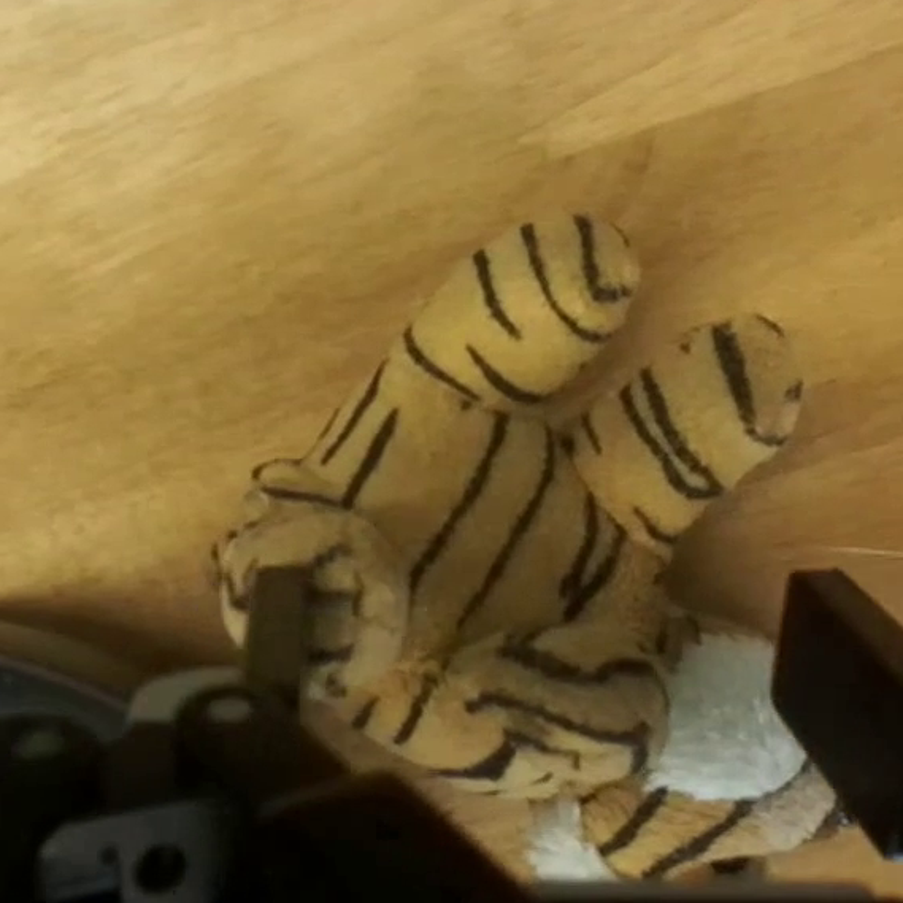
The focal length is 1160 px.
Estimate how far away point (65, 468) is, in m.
0.247
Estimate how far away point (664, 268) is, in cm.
23.6
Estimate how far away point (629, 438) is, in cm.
19.3
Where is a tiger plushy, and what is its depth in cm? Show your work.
Location: (476, 514)
Edges: (445, 778), (783, 332)
Apparent size = sqrt((783 - 445)^2 + (778 - 332)^2) = 560 px
Actual size ≈ 9.1 cm
Depth = focal length * actual size / apparent size = 1160 * 9.1 / 560 = 18.9 cm
